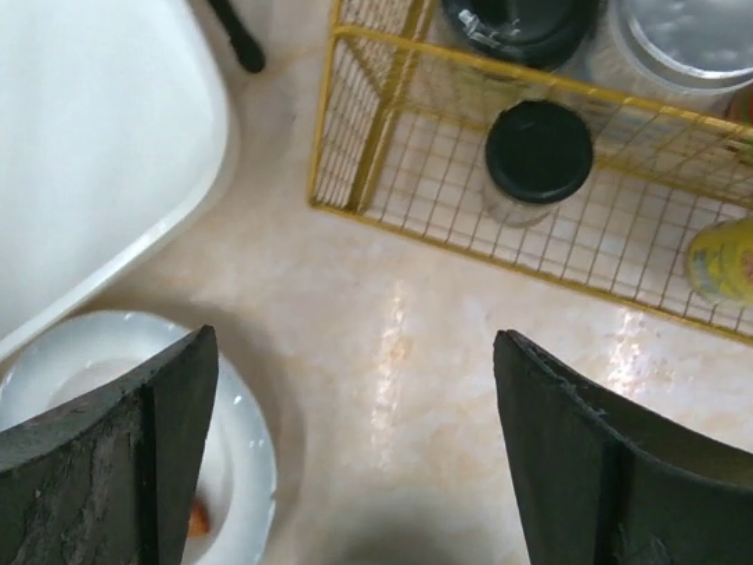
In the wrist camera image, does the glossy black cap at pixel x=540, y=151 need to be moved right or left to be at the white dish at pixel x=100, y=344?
left
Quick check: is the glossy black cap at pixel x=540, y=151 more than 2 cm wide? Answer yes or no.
yes
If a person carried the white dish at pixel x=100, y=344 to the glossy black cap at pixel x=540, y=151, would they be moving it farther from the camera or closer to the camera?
closer
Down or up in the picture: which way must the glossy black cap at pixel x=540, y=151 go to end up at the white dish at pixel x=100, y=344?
down
